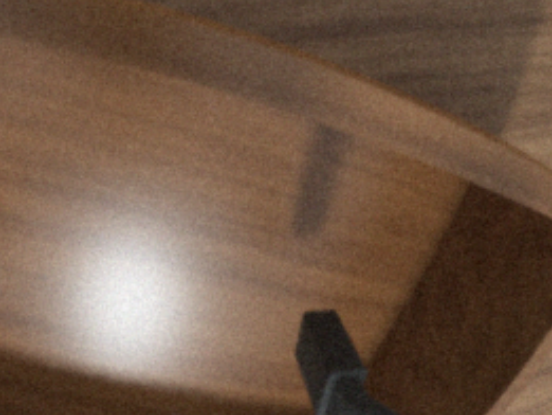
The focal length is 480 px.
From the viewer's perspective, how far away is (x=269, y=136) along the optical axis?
0.124 metres

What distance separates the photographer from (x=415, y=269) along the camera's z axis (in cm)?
15.6

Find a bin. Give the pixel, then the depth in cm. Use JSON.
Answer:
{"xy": [100, 255], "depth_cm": 12.7}

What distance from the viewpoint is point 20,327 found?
0.429 ft

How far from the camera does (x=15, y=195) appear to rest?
113mm

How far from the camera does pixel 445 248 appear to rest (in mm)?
151

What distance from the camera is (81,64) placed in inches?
4.08

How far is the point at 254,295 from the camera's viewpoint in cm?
14.5
